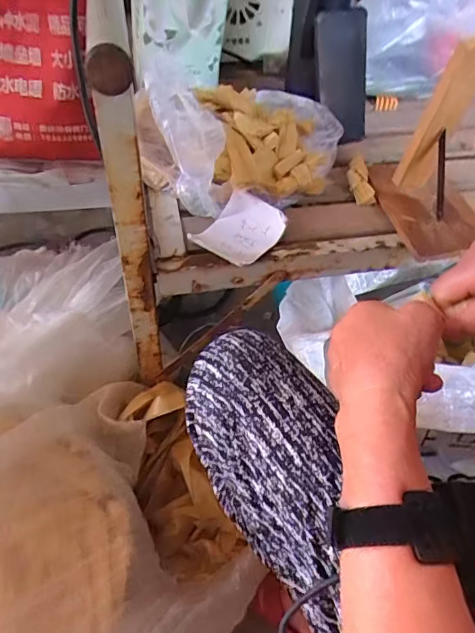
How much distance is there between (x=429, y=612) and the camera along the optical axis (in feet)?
0.78

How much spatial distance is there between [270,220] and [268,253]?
4.4 cm

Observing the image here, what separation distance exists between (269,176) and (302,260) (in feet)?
0.40

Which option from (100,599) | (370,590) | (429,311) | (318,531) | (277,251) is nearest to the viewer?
(370,590)

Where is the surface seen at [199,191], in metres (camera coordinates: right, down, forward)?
(-0.044, -0.142, 0.564)

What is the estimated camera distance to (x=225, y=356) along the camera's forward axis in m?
0.42

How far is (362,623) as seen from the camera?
243 mm

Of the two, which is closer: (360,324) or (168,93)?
(360,324)

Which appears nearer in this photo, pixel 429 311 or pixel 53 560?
pixel 429 311

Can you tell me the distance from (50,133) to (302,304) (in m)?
0.70

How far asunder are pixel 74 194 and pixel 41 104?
192 millimetres

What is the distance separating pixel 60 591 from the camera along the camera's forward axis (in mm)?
416

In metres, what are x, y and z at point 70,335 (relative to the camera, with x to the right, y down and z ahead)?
(-0.205, 0.024, 0.607)

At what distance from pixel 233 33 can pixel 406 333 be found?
2.188 ft

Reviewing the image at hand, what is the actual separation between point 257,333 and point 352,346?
0.403 feet

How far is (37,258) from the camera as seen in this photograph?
2.816 feet

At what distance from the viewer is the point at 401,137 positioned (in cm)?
71.9

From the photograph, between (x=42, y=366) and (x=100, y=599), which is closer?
(x=100, y=599)

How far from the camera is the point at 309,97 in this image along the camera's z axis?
66.7cm

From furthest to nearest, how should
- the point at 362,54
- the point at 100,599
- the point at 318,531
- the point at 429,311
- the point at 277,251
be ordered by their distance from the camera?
the point at 362,54
the point at 277,251
the point at 100,599
the point at 318,531
the point at 429,311

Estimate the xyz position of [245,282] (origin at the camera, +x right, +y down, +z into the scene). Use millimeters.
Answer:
(9, -38, 560)

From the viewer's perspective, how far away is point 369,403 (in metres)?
0.29

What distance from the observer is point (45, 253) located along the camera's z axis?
88.0cm
